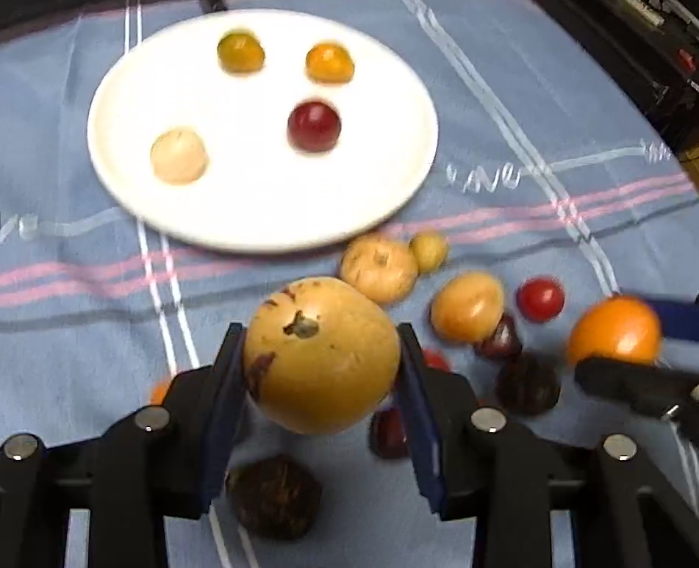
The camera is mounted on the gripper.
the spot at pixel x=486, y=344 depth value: 262 mm
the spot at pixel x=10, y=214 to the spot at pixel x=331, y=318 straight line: 272 mm
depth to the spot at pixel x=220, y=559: 192 mm
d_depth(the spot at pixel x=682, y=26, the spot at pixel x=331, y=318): 799 mm
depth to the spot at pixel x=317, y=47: 333 mm
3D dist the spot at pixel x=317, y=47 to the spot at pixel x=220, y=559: 366 mm
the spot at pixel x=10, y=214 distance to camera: 246 mm
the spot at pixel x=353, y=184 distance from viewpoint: 308 mm
